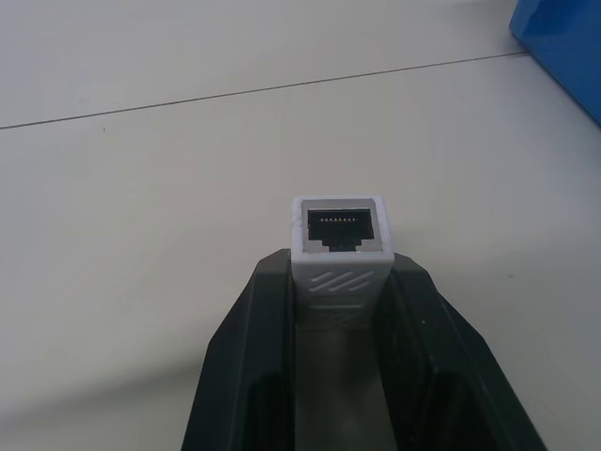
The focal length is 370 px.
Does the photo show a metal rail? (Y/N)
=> N.
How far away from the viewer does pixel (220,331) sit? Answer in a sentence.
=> The camera sees pixel (220,331) at a depth of 0.065 m.
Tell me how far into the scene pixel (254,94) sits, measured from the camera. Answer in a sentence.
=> The camera's distance to pixel (254,94) comes out to 0.168 m.
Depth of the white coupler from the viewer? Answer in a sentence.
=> The camera's distance to the white coupler comes out to 0.077 m.
